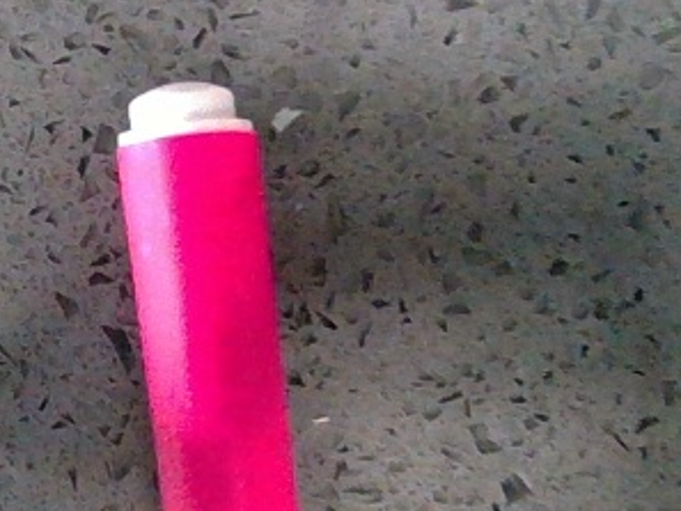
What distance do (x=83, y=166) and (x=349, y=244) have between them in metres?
0.032

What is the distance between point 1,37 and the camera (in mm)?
102

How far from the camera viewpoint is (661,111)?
110 millimetres

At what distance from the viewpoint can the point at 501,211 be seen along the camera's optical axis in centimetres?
10.9

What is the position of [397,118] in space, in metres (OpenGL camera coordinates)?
(0.006, 0.016, -0.107)

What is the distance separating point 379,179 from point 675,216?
3.5cm

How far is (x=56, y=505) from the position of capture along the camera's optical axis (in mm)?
105

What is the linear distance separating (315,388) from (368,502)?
0.015 meters

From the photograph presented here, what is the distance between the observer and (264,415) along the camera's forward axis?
9.7 cm

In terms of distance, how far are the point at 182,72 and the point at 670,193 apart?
58mm

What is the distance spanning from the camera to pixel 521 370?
0.110 m

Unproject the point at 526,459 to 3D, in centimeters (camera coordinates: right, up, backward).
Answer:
(2.2, -2.4, -11.1)

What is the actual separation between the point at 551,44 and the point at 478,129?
1.3 cm

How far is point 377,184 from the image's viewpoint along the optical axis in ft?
0.352

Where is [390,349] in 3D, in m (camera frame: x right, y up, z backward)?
(0.006, -0.011, -0.109)

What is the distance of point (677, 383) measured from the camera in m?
0.113

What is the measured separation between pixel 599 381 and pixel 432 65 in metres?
0.042

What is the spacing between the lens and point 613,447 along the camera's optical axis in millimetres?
112
